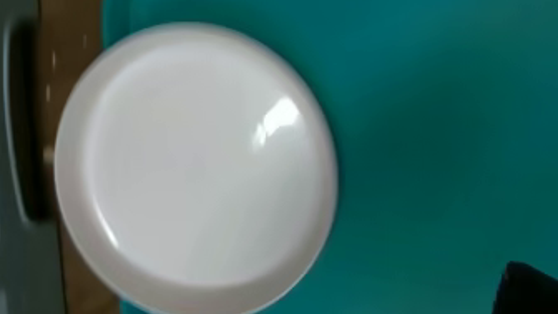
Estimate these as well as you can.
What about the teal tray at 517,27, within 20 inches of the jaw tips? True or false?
true

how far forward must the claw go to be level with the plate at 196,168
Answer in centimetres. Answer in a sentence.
The forward distance from the fingertips along the tool axis to the plate at 196,168 is 23.3 centimetres.

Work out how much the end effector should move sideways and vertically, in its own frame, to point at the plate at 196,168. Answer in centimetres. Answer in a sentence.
To line the gripper up with the plate at 196,168 in its own frame, it should move 2.7 centimetres left and 12.4 centimetres down.

